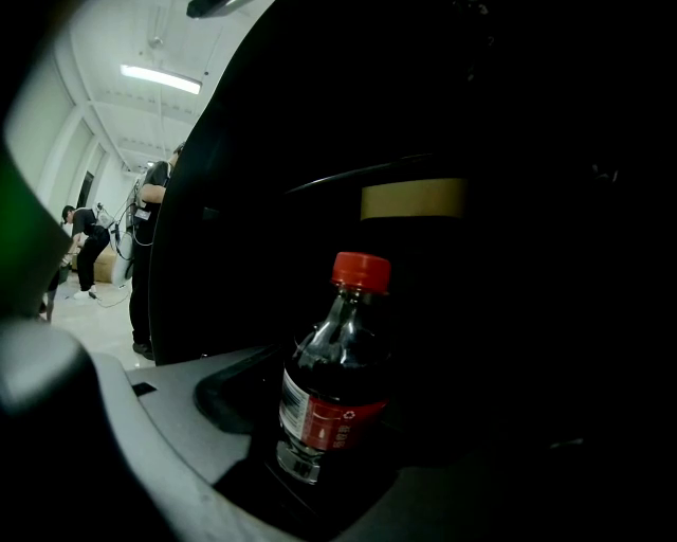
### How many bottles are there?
There is one bottle.

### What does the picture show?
A bottle of dark drink with a red cap and red label stands in a dark space, with people in a bright white room visible on the left.

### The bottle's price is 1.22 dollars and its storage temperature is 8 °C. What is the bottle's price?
The bottle's price is 1.22 dollars.

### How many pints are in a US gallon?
8 US pints

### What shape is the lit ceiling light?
A long, thin rectangle

### What is the depth separation between point (413, 199) and point (371, 209), the farther of the two, in millimetres?
24 millimeters

